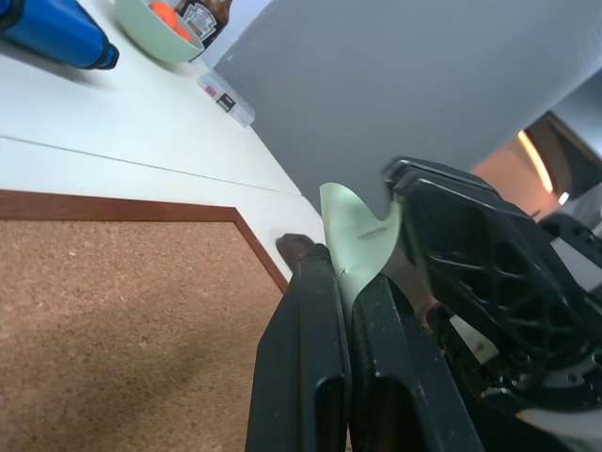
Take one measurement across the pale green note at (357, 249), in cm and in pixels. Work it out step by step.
Physical span ≈ 1.5 cm
Edge pixels: (330, 253), (394, 246)
Apparent span = √((394 - 330)² + (253 - 246)²) = 64 px
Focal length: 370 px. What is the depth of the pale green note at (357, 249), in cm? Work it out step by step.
Distance = focal length · physical span / apparent span = 370 · 1.5 / 64 = 8.7 cm
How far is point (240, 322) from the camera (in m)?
0.25
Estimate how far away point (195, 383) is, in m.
0.19
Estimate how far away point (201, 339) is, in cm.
21.1
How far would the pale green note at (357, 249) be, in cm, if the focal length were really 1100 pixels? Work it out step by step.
Distance = focal length · physical span / apparent span = 1100 · 1.5 / 64 = 25.8 cm
